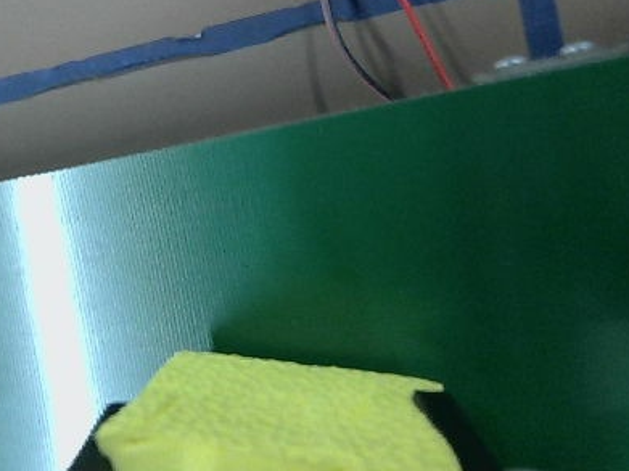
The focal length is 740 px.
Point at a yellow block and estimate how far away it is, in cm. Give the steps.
Location: (237, 452)
Edges: (102, 450), (451, 450)
Size in pixels = 451 - 102 = 349 px
True size ≈ 6.1 cm
Distance = focal length · true size / size in pixels = 740 · 6.1 / 349 = 12.9 cm
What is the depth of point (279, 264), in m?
0.183
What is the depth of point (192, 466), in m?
0.129
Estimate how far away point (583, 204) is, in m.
0.163
